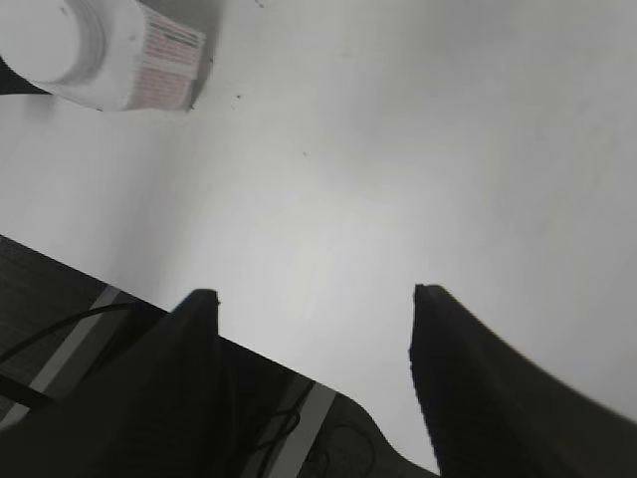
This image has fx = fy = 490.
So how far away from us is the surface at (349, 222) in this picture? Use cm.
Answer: 32.8
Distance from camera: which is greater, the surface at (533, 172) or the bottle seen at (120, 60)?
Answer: surface at (533, 172)
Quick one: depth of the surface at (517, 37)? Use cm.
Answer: 28.9
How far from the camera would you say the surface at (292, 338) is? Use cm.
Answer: 35.1
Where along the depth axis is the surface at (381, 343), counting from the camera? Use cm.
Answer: 34.2
